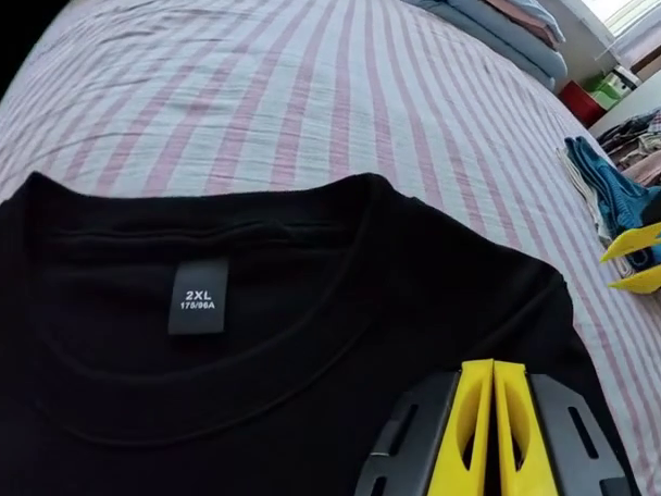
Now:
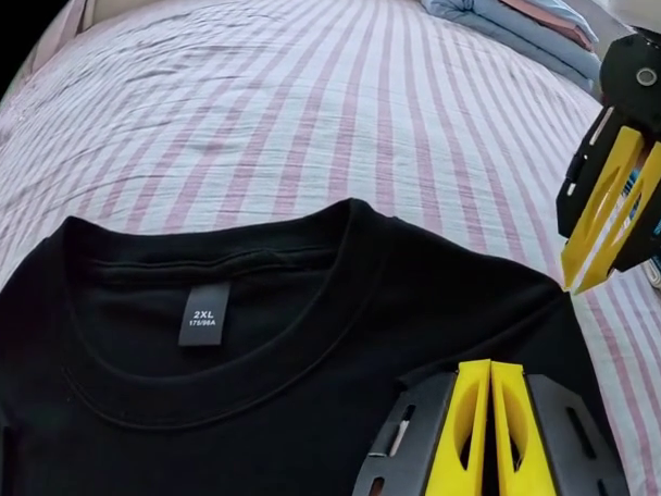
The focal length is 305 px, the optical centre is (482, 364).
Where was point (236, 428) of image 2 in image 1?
[255, 435]
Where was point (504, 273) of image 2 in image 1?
[514, 261]
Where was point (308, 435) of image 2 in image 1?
[344, 436]
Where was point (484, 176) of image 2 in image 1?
[476, 165]
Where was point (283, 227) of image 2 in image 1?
[289, 198]
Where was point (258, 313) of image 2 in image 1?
[266, 295]
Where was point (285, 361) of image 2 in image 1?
[309, 350]
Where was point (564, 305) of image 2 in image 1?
[560, 295]
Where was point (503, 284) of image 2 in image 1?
[513, 272]
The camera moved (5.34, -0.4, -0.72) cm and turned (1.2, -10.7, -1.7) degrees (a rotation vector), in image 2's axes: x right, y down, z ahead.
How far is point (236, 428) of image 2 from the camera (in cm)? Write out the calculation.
Same point in image 1: (255, 435)
Lens distortion: too large to triangulate
Depth by eye ≈ 12.6 cm
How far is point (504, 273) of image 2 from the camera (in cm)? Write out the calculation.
Same point in image 1: (514, 261)
Lens distortion: small
Without the rotation = (514, 261) rotated by (-1.2, 10.7, 1.7) degrees = (576, 266)
Shift in x = 576 - 504 = 72 px
Pixels from centre = 576 - 482 = 94 px
Depth = (focal length * move right - pixels from centre * move ahead) / shift = (305 * 5.34 - 94 * (-0.72)) / 72 = (1628.7 - (-67.68)) / 72 = 1696.38 / 72 = 23.6 cm
